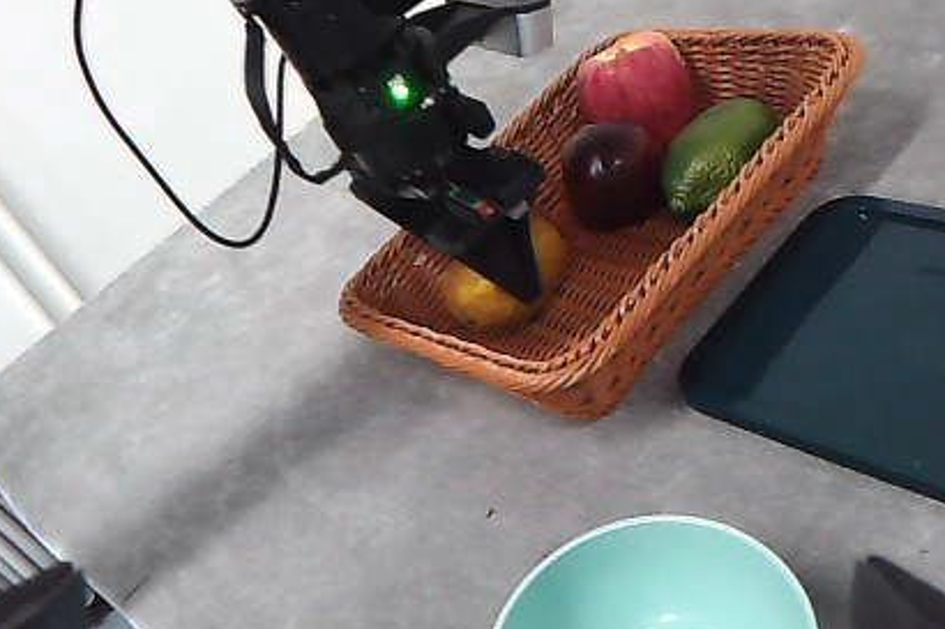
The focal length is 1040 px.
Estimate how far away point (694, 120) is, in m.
0.584
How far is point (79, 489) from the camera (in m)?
0.669
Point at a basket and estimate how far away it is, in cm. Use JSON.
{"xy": [637, 309], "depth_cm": 49.0}
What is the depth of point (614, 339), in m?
0.482
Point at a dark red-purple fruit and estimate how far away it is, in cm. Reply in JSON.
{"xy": [611, 169], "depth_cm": 59.2}
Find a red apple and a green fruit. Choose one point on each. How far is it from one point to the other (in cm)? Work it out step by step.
Red apple: at (641, 84), depth: about 62.2 cm
Green fruit: at (720, 148), depth: about 56.6 cm
Difference across the image: about 5.9 cm
Depth difference = 62.2 - 56.6 = 5.6 cm
Total distance = sqrt(difference across the image^2 + depth difference^2) = sqrt(5.9^2 + 5.6^2) = 8.1 cm
